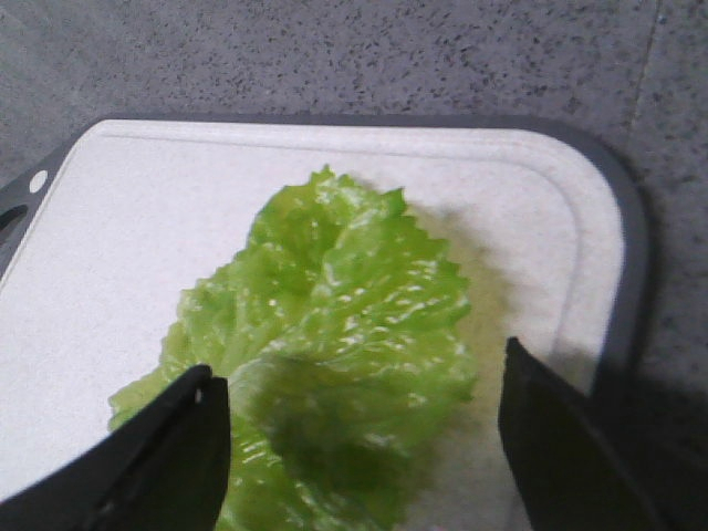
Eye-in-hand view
nearer the camera, point column 495, row 70 or point column 621, row 217 - point column 621, row 217
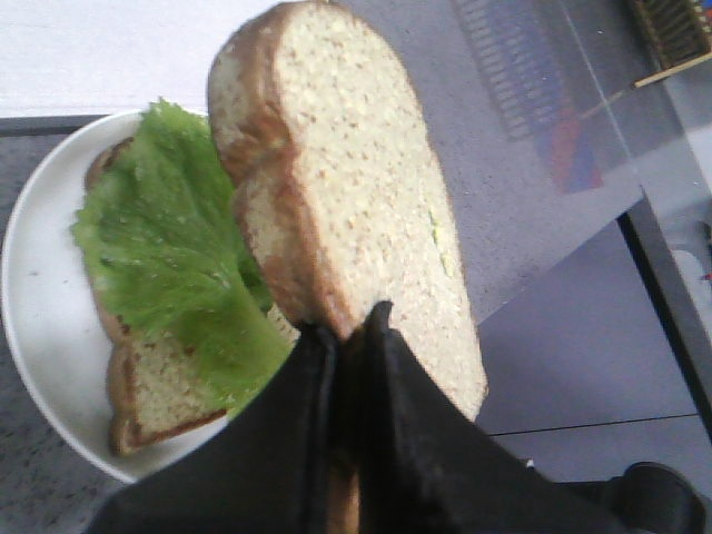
nearer the camera, point column 569, row 317 or point column 415, row 487 - point column 415, row 487
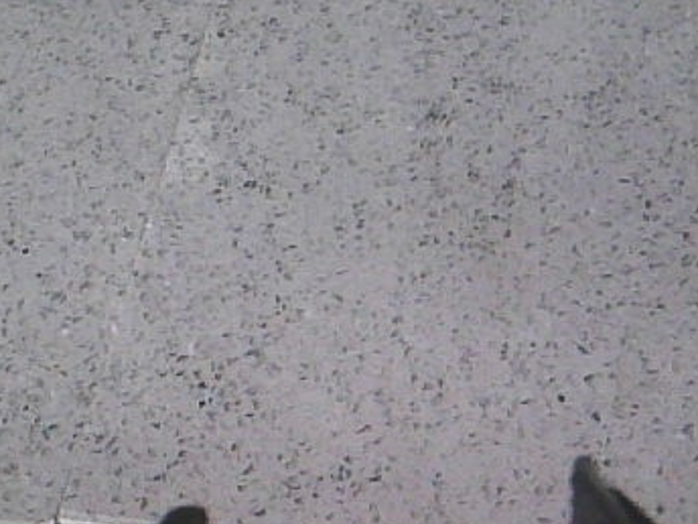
nearer the camera, point column 658, row 344 or point column 563, row 51 - point column 658, row 344
